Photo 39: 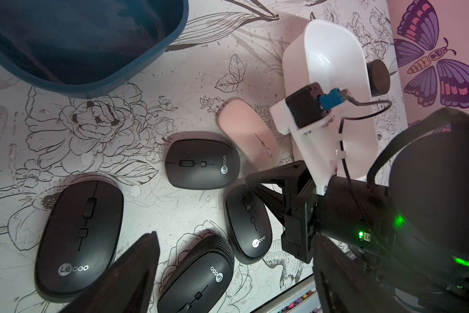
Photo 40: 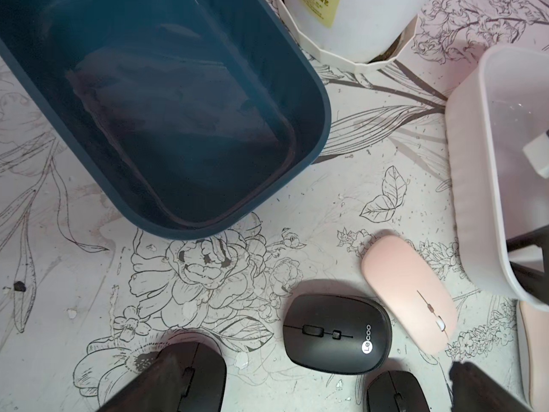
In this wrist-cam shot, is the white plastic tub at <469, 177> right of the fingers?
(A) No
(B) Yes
(B) Yes
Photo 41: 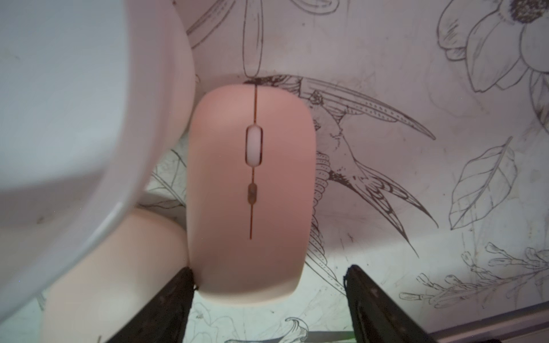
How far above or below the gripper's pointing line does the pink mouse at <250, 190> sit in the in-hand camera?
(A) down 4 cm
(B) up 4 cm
(B) up 4 cm
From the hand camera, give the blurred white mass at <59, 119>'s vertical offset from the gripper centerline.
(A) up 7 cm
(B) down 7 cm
(A) up 7 cm
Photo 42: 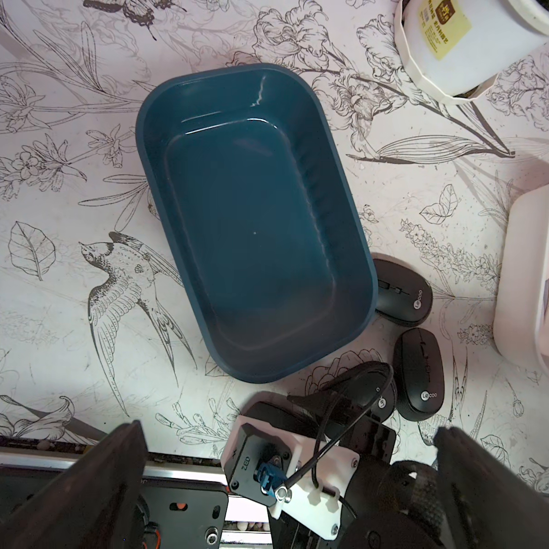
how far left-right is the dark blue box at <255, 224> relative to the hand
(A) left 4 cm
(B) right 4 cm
(A) left 4 cm
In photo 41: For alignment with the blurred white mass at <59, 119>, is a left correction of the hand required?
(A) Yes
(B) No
(A) Yes
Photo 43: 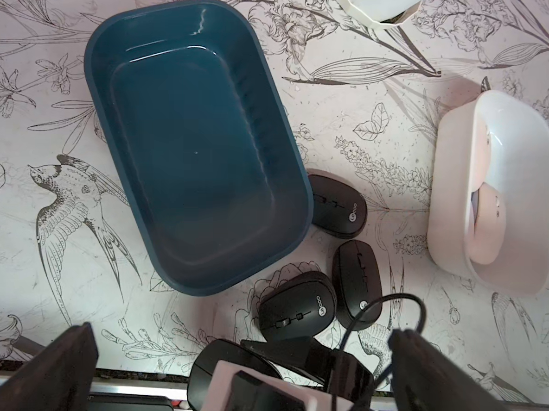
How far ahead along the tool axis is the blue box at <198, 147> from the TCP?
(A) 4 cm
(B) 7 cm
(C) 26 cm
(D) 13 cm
(C) 26 cm
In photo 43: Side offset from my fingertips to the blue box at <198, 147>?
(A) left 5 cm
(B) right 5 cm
(A) left 5 cm
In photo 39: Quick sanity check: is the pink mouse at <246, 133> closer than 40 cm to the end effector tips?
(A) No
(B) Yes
(B) Yes
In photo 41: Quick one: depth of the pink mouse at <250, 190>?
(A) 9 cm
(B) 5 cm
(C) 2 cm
(A) 9 cm
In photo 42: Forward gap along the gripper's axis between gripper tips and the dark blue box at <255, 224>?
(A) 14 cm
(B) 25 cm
(B) 25 cm
